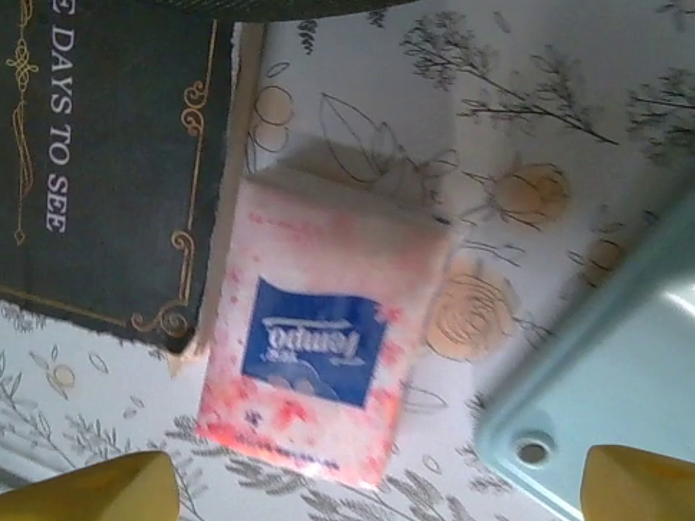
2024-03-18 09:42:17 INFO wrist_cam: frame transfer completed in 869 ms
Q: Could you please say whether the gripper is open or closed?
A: The gripper is open, with its two fingers well apart.
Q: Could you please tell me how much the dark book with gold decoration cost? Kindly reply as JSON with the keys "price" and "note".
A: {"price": null, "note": "The photo doesn't show what the book cost, so I can't tell."}
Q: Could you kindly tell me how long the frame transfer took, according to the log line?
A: The frame transfer took 869 ms.
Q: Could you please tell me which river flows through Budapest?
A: The Danube
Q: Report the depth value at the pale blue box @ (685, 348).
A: 5.0 in
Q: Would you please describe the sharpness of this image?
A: Slightly soft and grainy
